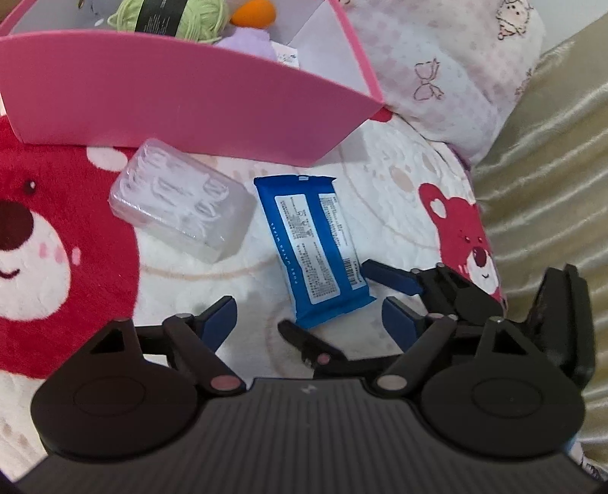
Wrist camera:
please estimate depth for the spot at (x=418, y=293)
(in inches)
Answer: Approximately 8.0 in
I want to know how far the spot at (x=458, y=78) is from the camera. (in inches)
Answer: Approximately 14.3 in
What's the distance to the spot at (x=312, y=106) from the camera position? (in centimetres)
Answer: Approximately 18.8 cm
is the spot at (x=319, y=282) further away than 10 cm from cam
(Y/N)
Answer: Y
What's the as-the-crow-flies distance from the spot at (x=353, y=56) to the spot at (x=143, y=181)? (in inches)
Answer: Approximately 8.3 in
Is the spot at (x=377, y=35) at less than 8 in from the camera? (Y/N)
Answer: N
